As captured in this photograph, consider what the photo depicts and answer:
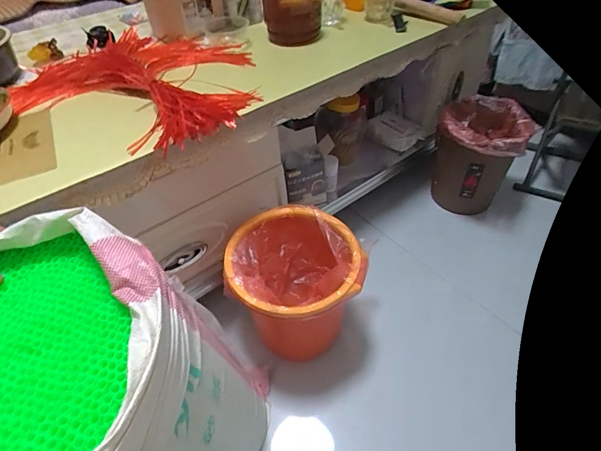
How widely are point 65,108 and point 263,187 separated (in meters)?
0.430

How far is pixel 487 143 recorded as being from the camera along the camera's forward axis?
99.1cm

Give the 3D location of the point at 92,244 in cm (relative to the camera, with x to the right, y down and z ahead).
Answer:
(-20.3, 1.8, 37.0)

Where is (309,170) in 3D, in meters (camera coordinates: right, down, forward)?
(0.023, -0.139, 0.961)

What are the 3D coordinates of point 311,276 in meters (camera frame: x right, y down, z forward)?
(0.026, 0.115, 0.859)

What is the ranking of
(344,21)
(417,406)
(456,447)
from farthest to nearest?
(344,21), (417,406), (456,447)

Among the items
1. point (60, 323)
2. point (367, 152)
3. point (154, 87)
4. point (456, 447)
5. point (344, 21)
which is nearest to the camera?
point (60, 323)

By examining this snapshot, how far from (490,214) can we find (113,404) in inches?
47.60

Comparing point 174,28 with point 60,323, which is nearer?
point 60,323

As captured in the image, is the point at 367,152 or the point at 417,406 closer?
the point at 417,406

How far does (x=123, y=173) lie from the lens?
0.577 m

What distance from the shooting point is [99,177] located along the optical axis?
1.851 feet

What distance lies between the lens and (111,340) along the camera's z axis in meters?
0.342

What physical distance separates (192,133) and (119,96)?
0.234m

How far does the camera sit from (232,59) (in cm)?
81.9

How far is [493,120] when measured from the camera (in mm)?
1184

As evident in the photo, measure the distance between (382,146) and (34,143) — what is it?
3.011ft

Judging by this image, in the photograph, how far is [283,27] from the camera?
36.31 inches

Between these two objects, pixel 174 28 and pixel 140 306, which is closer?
pixel 140 306

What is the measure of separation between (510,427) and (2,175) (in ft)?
3.560

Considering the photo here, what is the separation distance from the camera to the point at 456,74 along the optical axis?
114.3 centimetres

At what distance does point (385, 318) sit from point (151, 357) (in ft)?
2.765

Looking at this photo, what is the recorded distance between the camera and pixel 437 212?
1.209m
